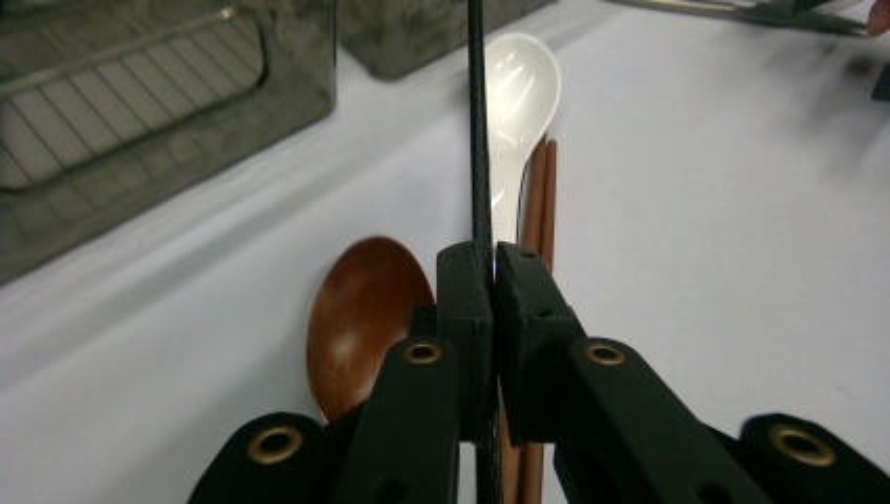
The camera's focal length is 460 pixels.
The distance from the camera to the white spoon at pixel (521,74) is 0.214 meters.
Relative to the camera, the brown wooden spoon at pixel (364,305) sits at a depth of 0.147 meters.
